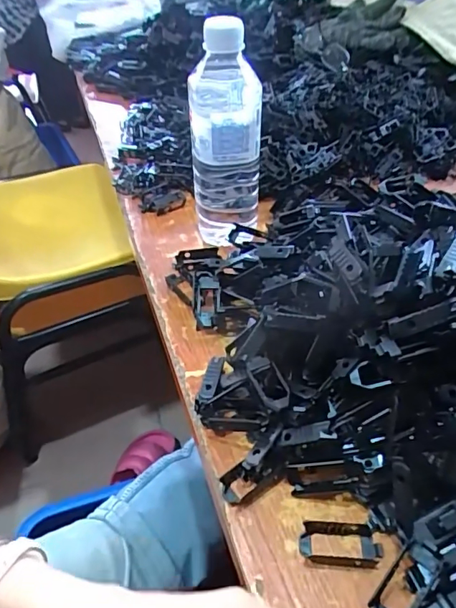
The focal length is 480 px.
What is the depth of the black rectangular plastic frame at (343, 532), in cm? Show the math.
Opposite edges: (298, 542), (382, 547)
Physical span ≈ 5.3 cm
Span in the image = √((382 − 298)² + (547 − 542)²) = 84 px
Distance from the camera = focal length × physical span / span in the image = 480 × 5.3 / 84 = 30.3 cm
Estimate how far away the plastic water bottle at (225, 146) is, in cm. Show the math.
Opposite edges: (224, 15), (224, 246)
Physical span ≈ 22.1 cm
Span in the image = 246 − 15 = 231 px
Distance from the camera = focal length × physical span / span in the image = 480 × 22.1 / 231 = 45.9 cm
